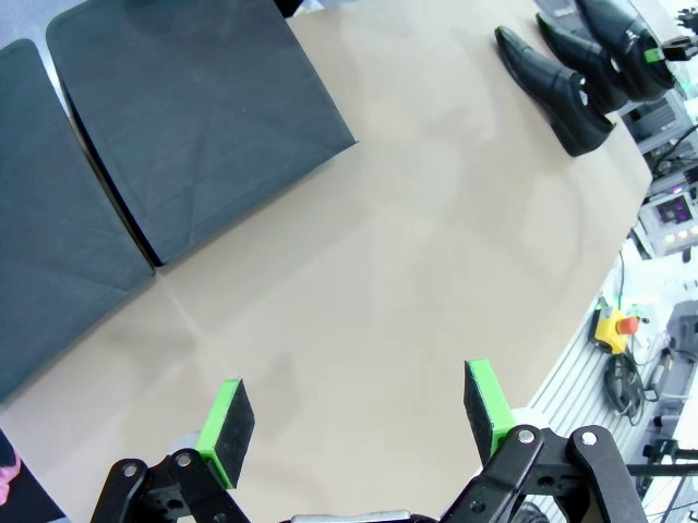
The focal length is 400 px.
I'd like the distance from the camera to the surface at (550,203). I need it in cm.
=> around 55.7 cm
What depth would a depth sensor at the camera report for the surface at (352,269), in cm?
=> around 41.0 cm
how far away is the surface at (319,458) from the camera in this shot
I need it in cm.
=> around 35.8 cm
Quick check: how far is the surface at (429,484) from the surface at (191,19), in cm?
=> around 53.4 cm
